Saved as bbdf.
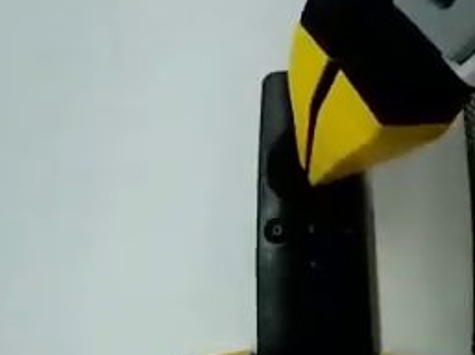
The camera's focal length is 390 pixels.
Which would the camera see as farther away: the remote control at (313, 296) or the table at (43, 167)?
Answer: table
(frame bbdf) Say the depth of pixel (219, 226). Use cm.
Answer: 15.2
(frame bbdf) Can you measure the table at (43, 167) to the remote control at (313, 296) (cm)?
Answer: 14.3
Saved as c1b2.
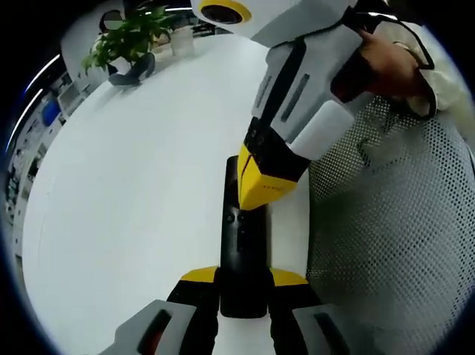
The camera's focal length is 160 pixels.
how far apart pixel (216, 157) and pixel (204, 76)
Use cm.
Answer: 27.0
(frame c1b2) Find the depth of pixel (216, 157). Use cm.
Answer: 17.7
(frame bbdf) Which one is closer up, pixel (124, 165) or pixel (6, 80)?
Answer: pixel (124, 165)
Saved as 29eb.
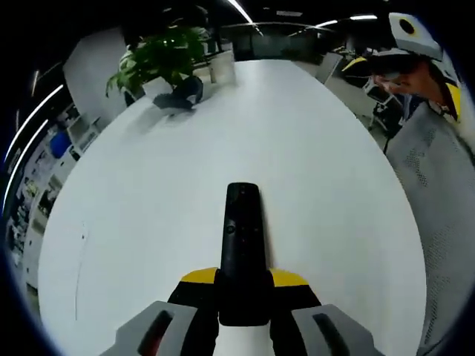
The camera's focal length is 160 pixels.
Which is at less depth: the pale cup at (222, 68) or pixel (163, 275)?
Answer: pixel (163, 275)
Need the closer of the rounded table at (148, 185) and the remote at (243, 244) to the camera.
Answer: remote
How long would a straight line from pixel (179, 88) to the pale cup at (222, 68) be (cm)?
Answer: 18.2
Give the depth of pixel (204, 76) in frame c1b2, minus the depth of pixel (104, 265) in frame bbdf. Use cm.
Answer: 14.1
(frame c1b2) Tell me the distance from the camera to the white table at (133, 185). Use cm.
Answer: 16.0
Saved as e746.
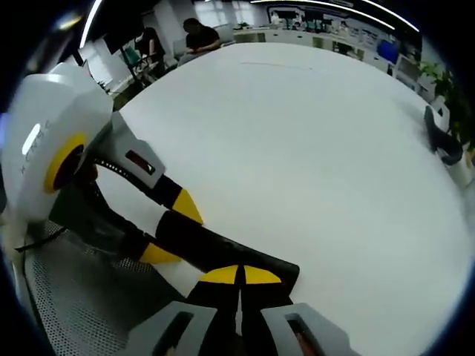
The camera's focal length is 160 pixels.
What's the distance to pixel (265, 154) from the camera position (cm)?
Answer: 19.6
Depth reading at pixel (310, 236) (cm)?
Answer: 14.0
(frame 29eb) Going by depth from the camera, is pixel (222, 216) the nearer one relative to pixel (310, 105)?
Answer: yes
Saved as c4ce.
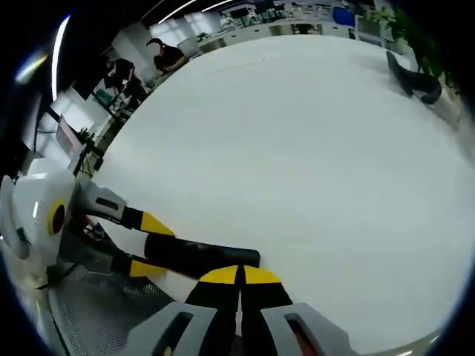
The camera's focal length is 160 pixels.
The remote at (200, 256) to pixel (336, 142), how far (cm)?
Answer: 20.4
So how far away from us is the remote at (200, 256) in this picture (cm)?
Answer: 14.4
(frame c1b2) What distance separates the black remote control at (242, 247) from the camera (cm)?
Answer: 11.0
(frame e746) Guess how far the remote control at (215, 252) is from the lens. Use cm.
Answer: 13.7
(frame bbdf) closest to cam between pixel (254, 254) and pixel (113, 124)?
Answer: pixel (254, 254)
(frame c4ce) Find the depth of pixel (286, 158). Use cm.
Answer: 17.5
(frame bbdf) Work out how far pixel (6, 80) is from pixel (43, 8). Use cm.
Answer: 6.2
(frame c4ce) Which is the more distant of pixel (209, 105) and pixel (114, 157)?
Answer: pixel (114, 157)
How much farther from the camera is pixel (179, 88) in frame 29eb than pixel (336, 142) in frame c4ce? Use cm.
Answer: 23.9
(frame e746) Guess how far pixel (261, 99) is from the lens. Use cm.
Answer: 26.3
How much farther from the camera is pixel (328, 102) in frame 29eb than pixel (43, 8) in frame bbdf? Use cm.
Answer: 11.8
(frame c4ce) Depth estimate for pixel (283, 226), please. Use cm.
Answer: 14.4
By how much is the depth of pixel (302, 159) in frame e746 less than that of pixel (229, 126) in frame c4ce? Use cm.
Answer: 5.5
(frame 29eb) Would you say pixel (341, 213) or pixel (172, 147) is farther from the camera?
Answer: pixel (172, 147)
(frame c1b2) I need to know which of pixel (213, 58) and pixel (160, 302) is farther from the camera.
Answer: pixel (213, 58)
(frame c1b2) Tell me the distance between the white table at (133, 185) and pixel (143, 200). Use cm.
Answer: 3.2
